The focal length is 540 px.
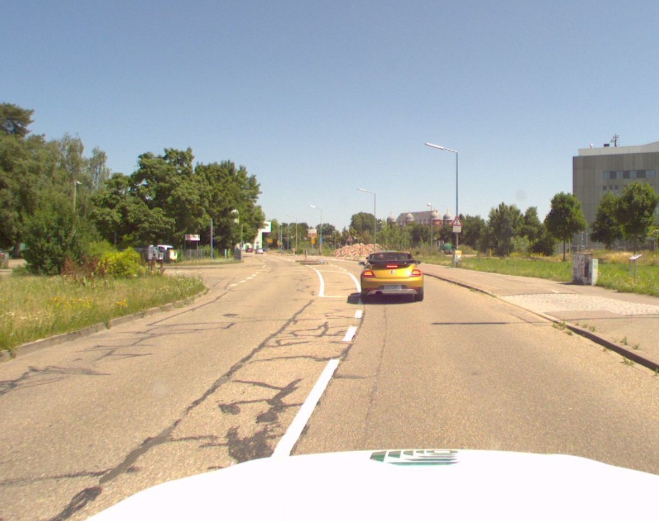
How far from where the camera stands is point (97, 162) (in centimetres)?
8489

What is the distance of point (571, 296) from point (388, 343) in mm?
8532

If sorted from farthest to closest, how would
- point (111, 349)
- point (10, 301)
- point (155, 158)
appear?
point (155, 158) > point (10, 301) > point (111, 349)

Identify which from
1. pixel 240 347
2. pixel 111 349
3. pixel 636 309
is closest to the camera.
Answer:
pixel 240 347

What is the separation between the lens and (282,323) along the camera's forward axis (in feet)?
38.7

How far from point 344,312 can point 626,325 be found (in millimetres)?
6563

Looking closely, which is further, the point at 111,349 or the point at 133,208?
the point at 133,208

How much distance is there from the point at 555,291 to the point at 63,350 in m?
13.1

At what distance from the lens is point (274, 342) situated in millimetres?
9365

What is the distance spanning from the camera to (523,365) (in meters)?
6.78

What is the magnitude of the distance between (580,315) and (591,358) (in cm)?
424

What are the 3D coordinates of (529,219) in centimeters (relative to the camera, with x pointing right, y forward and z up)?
(2850, 7305, 571)

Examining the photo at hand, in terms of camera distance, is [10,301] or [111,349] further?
[10,301]

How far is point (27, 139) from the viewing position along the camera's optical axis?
84.5 meters

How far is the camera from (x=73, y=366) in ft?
27.9

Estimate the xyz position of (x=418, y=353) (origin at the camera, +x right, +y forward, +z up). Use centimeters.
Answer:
(135, 790, -135)

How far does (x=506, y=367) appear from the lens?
6.75 meters

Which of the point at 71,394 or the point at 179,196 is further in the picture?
the point at 179,196

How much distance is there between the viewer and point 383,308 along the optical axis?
14.1 metres

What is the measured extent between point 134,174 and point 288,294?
1250 inches

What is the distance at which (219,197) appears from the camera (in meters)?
55.4

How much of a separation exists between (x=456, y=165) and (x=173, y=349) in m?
32.1

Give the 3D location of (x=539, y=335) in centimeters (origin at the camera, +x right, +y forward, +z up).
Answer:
(367, 898, -128)
